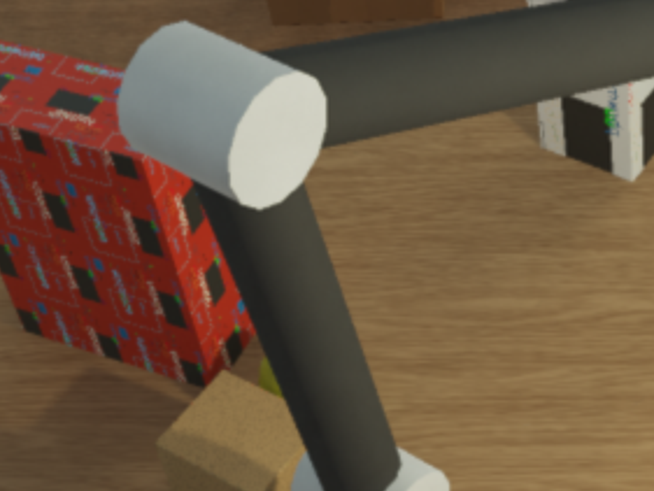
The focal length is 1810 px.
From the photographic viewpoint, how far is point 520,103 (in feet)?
2.81

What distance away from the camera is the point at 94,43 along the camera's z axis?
268.1 cm

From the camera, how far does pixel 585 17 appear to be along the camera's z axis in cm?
87.0

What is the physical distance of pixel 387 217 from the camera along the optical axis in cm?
130.4

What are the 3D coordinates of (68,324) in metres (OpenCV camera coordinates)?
(-0.178, 0.054, 1.243)

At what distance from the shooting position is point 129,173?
1077mm

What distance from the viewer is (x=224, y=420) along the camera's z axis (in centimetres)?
112.3

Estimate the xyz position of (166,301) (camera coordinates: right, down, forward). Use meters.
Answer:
(-0.103, 0.036, 1.160)

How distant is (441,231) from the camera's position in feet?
4.22

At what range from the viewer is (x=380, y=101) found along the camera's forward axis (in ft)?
2.59

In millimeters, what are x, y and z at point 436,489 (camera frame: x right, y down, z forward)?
(60, 134, 986)

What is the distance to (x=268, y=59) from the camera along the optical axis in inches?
29.46
